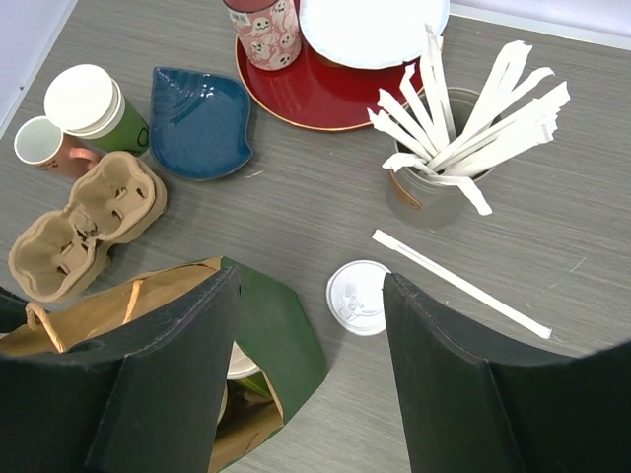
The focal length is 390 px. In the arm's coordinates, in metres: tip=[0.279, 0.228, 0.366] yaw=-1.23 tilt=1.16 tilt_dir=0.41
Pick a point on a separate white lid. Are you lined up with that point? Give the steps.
Separate white lid: pixel (356, 286)
Going straight down, the gripper lands at: (352, 326)
Offset right in the picture ≈ 0.005 m
Offset up in the picture ≈ 0.048 m
Picture right, in the arm's axes = (cos(yaw), sin(yaw)) = (cos(-1.23), sin(-1.23)) = (0.334, -0.942)
Picture up, in the arm's axes = (-sin(yaw), cos(yaw)) = (0.942, 0.334)
Move = offset right × picture right + offset up × picture up = 0.005 × (0.334, -0.942) + 0.048 × (0.942, 0.334) = (0.047, 0.011) m
Goal = tip + move = (0.279, 0.228) + (0.047, 0.011) = (0.326, 0.239) m
Length of the move = √(0.047² + 0.011²) = 0.048 m
Lined up (within 0.02 m)? 0.048 ≥ 0.02, so no
